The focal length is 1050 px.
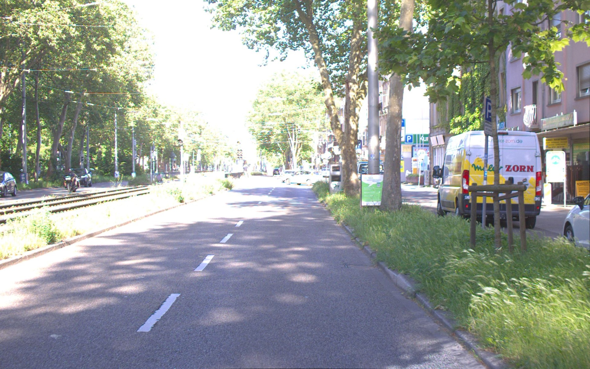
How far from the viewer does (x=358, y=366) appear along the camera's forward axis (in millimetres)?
8055

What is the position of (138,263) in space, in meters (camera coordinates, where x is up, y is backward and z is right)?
(-1.29, -16.42, -2.41)

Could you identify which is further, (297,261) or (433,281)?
(297,261)

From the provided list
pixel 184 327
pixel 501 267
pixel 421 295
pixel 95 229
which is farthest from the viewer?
pixel 95 229

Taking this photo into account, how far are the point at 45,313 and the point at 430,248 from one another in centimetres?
572

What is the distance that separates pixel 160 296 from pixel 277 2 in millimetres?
30223

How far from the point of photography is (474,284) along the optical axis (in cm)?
988

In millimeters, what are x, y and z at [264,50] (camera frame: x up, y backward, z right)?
(5965, -48664, -1304)

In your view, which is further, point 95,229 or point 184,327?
point 95,229

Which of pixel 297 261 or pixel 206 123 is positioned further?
pixel 206 123

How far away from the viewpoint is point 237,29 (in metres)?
44.0

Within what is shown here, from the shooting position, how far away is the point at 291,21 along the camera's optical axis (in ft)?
161

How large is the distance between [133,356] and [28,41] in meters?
71.2

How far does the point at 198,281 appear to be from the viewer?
13.9 m

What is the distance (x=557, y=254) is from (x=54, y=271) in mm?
7006

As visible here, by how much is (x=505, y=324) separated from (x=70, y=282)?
689cm

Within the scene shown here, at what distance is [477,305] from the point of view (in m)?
10.2

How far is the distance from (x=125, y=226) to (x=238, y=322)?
15844 mm

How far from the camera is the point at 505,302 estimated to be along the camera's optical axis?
29.3 feet

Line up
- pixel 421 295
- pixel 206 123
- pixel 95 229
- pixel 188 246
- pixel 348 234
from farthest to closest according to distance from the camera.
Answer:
pixel 206 123 → pixel 348 234 → pixel 95 229 → pixel 188 246 → pixel 421 295

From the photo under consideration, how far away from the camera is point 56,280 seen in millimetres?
13853

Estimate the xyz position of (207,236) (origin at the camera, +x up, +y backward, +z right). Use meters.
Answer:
(-1.20, -22.81, -1.84)

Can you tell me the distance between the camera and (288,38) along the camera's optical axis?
150ft
